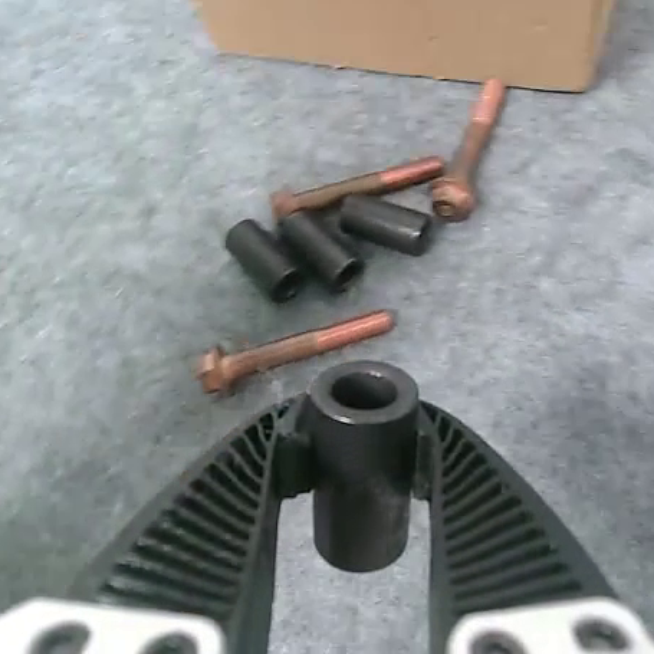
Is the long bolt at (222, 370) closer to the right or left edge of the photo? Left.
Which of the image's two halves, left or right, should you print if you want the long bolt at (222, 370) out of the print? Right.
